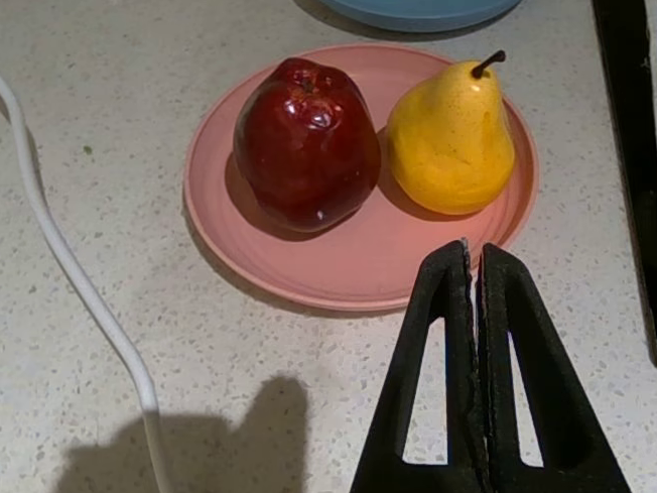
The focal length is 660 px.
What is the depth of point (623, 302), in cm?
35.1
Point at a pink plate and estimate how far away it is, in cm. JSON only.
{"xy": [344, 269], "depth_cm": 35.8}
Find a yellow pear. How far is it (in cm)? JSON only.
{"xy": [446, 125], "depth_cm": 32.8}
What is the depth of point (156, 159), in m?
0.404
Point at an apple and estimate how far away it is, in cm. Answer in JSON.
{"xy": [307, 153], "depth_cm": 31.6}
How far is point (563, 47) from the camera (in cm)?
46.0
